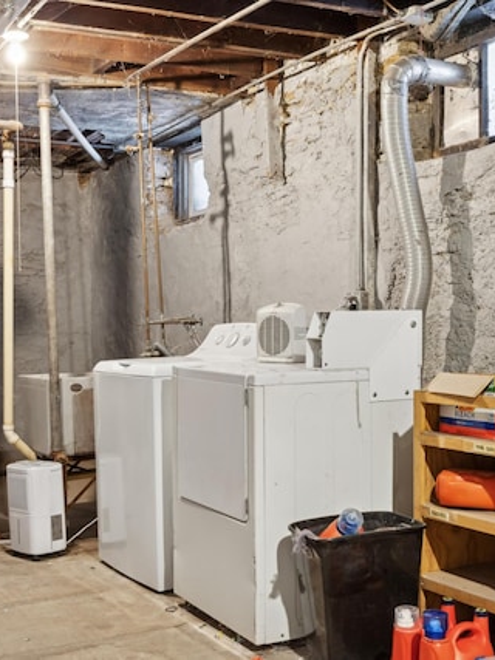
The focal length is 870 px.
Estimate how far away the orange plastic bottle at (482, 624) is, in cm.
240.2
